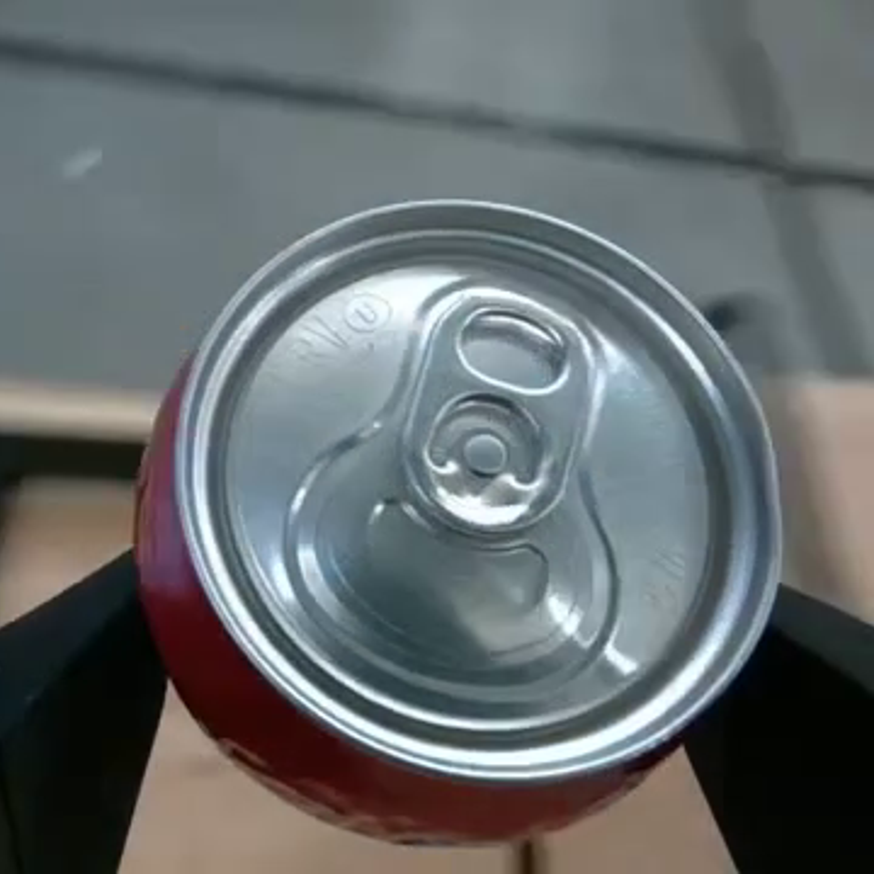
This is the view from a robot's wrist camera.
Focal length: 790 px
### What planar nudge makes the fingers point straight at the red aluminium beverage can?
right: 0.0cm, then up: 2.5cm

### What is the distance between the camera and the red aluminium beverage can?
around 6.7cm

